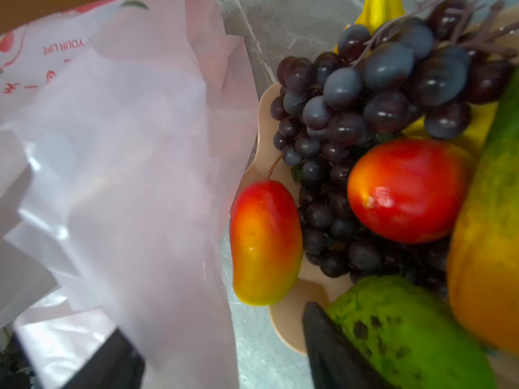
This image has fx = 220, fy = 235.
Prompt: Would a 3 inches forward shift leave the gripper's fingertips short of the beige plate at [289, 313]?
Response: No.

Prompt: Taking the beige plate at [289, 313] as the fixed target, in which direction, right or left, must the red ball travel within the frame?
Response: Left.

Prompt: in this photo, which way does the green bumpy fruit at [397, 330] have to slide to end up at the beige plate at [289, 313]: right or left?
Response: Left.

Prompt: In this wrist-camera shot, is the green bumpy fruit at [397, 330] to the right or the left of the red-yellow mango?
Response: Right.

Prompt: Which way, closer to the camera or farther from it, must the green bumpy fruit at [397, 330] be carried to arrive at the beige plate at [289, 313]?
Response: Farther.

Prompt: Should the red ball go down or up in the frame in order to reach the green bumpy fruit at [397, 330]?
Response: Down.

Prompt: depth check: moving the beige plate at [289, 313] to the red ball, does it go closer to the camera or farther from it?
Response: Closer.

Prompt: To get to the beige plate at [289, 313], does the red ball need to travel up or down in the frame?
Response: Down.

